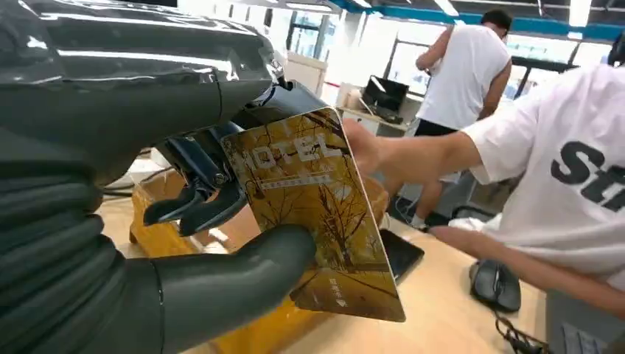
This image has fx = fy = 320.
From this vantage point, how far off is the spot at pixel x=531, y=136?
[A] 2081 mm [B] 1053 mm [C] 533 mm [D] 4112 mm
[C]
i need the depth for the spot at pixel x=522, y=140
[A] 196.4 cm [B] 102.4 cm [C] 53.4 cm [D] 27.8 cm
[C]
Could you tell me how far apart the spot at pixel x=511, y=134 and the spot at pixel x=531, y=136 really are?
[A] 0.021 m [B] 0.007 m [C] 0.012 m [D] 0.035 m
[D]
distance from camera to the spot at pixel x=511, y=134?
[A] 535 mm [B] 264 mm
[A]
